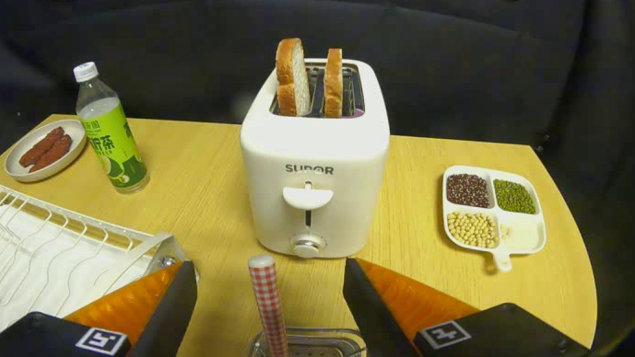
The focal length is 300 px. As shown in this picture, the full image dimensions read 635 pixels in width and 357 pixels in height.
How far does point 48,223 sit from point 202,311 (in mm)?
275

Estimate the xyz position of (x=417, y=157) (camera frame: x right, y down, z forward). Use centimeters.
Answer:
(15.8, -3.4, 45.5)

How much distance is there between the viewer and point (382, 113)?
0.247 m

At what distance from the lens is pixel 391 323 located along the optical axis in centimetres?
9.4

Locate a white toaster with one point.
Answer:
(314, 171)

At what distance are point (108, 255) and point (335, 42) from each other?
513 mm

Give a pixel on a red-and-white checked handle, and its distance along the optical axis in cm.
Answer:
(269, 307), 15.0 cm

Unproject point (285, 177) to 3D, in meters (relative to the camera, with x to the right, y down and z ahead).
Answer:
(-0.024, -0.001, 0.226)

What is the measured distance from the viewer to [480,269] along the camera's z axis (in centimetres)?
29.3

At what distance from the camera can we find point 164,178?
1.364ft

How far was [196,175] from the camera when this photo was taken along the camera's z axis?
0.422 meters

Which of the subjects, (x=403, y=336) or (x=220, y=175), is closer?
(x=403, y=336)

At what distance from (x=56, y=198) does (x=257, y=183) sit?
1.235 feet

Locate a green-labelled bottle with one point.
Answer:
(112, 140)

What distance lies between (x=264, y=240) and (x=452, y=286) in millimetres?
209

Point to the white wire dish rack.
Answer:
(24, 245)

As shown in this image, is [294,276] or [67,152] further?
[67,152]

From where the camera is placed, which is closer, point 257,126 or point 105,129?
point 257,126

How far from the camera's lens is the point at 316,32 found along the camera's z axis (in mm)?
466

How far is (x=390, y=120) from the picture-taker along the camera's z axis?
1.964 feet

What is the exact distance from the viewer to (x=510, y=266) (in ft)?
0.878

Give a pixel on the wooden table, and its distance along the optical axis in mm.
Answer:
(208, 171), 430 mm
